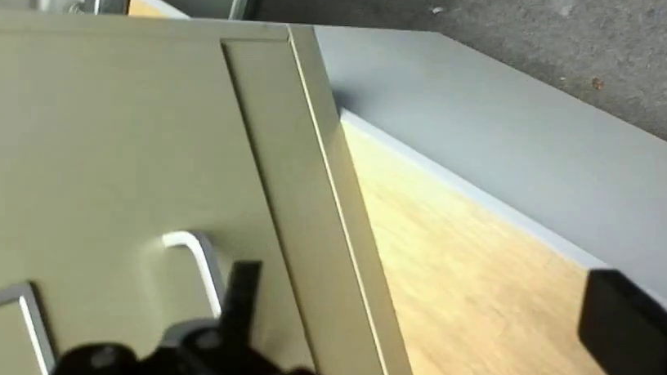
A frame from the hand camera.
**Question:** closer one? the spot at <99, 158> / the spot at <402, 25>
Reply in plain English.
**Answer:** The spot at <99, 158>, by the look of it.

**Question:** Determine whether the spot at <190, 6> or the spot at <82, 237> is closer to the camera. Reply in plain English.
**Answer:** The spot at <82, 237> is the nearer one.

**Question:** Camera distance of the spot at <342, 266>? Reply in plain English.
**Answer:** Its depth is about 50 cm.

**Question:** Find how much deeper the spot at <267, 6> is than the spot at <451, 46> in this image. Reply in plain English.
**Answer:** About 50 cm further away.

